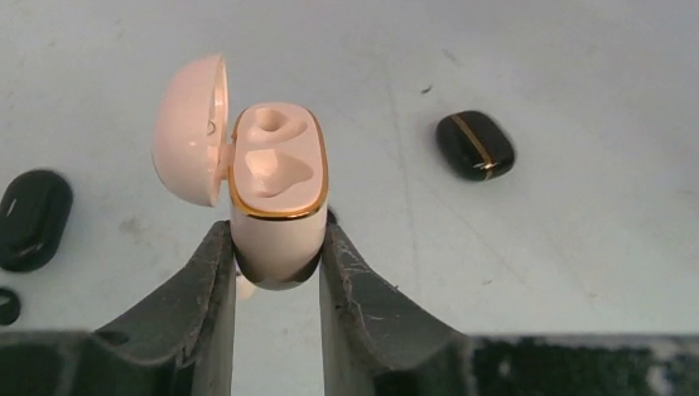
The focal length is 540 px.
How far away does pixel x=205, y=193 sit from the point where this was shot? In centimetres, please.
=> Maybe 12 cm.
How long would a straight line from pixel x=210, y=75 to pixel x=13, y=6 be? In centimetres, please.
=> About 41 cm.
How far does the camera sit from pixel x=210, y=75? In centimetres, please.
=> Approximately 12 cm.
What's the distance to pixel x=606, y=242 from the camera position? In centimetres, please.
=> 36 cm.
From where this photo was taken, how far away is pixel x=13, y=6? In centimetres, please.
=> I'd say 42 cm.
how far pixel x=205, y=193 from pixel x=434, y=88
In centimetres, please.
=> Just about 33 cm.
what is distance between pixel x=529, y=75 and pixel x=160, y=3
In centimetres, please.
=> About 31 cm.
How much distance separates the camera from pixel x=160, y=3? In centimetres, please.
=> Somewhere near 44 cm.
